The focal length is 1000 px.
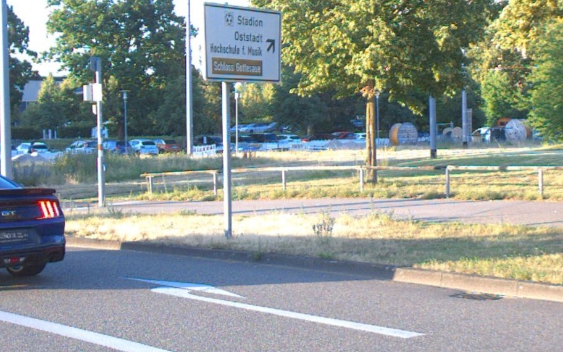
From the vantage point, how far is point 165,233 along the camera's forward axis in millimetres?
15501

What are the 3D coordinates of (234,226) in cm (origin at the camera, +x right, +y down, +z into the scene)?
(-78, 80, 1669)

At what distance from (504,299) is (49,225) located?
4766 millimetres

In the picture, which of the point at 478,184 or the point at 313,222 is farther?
the point at 478,184

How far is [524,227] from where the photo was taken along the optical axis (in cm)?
1525

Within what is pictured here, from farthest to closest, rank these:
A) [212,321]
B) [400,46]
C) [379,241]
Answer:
[400,46]
[379,241]
[212,321]

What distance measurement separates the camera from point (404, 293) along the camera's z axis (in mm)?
10167

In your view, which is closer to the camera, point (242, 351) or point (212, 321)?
point (242, 351)

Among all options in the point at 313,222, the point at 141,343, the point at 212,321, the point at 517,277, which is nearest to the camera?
the point at 141,343

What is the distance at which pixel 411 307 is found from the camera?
30.3 feet

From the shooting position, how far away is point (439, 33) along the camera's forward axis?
23984 millimetres

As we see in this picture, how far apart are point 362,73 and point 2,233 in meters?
14.5

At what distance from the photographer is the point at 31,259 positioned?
10522mm

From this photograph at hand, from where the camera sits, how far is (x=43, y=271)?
11.8 metres

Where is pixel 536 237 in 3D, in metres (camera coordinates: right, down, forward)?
(3.65, 0.84, 14.19)

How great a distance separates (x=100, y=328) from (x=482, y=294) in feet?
12.9

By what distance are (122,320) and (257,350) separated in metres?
1.81

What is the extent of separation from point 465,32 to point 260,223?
380 inches

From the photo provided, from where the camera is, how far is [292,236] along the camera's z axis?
1513 centimetres

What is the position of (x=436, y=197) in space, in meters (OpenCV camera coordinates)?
(3.36, 0.45, 21.49)

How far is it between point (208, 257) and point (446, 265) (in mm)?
3860

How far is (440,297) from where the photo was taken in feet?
32.4

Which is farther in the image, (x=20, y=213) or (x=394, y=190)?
(x=394, y=190)
